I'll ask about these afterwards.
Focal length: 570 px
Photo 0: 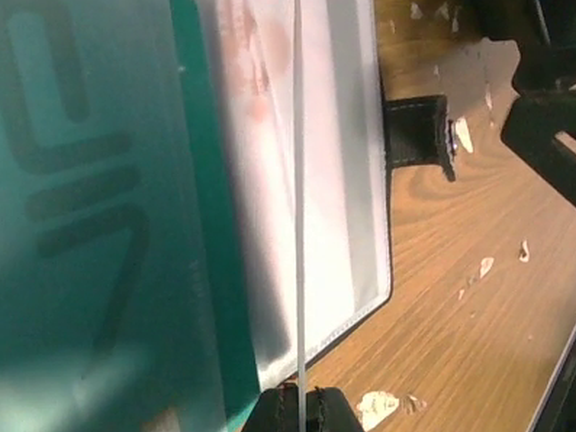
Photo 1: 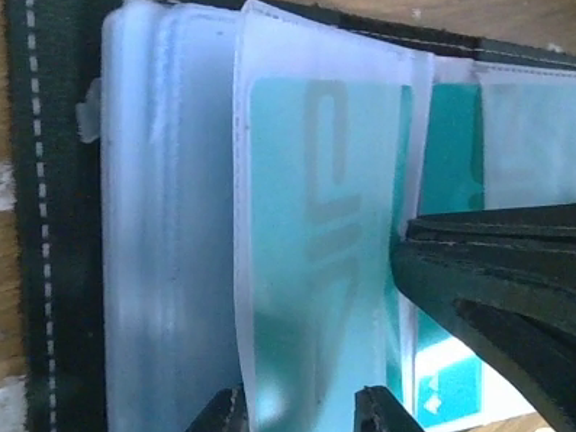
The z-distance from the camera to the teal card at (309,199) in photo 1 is 96 mm.
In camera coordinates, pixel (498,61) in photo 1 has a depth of 141 mm.
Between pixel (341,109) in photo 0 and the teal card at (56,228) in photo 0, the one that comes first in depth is the teal card at (56,228) in photo 0.
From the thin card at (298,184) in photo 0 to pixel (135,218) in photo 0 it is 49 mm.
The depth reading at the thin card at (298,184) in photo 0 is 133 mm.
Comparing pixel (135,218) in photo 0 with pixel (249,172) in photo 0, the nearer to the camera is pixel (135,218) in photo 0.
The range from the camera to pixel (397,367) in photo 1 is 127 mm.
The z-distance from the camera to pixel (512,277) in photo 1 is 99 mm.
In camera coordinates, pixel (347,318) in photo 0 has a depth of 156 mm.
